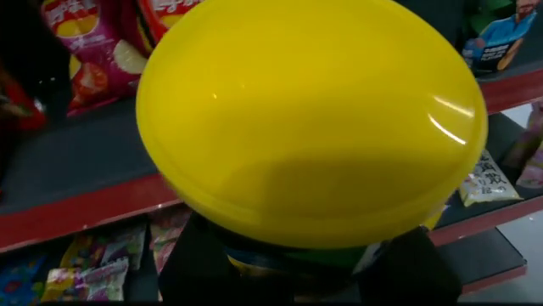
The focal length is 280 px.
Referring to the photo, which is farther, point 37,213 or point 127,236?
point 127,236

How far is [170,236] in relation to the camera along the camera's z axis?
0.677m

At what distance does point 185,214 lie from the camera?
0.728m

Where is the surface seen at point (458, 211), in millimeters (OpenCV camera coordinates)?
(444, 128, 661)

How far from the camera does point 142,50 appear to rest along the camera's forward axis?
43.4 cm

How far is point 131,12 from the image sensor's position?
43.0 centimetres

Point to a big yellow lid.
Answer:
(310, 115)

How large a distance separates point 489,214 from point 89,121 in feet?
2.783

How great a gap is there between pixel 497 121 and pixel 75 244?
121.9 cm

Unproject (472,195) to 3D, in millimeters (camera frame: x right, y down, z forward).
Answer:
(478, 90, 663)

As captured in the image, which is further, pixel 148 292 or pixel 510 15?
pixel 148 292

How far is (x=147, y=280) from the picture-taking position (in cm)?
65.1

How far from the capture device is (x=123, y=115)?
39.9 centimetres

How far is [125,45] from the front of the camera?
0.401 metres

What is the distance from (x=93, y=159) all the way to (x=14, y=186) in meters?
0.091

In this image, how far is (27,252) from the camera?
2.363 ft

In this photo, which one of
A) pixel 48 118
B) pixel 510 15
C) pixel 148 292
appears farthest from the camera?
pixel 148 292

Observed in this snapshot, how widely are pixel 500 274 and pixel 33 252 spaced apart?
1.420 m
